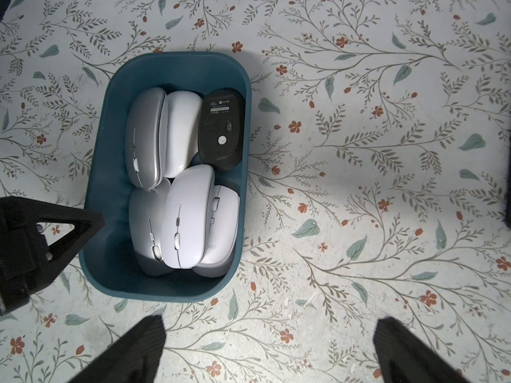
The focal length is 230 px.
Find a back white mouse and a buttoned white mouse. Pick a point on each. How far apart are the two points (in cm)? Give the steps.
Back white mouse: pixel (181, 133), depth ≈ 27.6 cm
Buttoned white mouse: pixel (225, 211), depth ≈ 25.5 cm
Gap across the image ≈ 10.4 cm
Depth gap = 27.6 - 25.5 = 2.1 cm
Distance = √(gap across the image² + depth gap²) = √(10.4² + 2.1²) = 10.6 cm
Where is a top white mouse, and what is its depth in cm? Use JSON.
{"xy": [186, 217], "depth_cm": 23.5}
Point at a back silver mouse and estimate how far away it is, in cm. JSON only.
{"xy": [144, 136], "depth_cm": 25.6}
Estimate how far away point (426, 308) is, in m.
0.252
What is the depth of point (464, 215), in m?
0.265
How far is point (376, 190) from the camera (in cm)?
27.6
